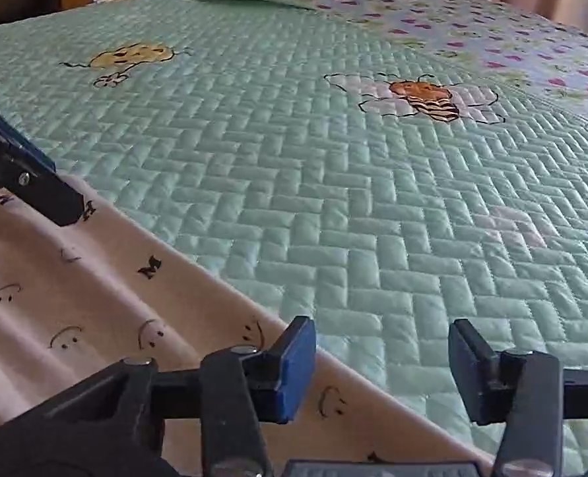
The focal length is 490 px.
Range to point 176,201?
Looks like 284 mm.
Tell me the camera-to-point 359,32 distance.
Close to 690 mm.
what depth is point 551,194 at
Roughly 325 mm.
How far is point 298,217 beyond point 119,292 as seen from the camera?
My estimate is 73 mm.
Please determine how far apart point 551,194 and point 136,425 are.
Roughly 337 mm.
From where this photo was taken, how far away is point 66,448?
Depth: 61 mm.
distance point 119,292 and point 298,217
About 113 mm.
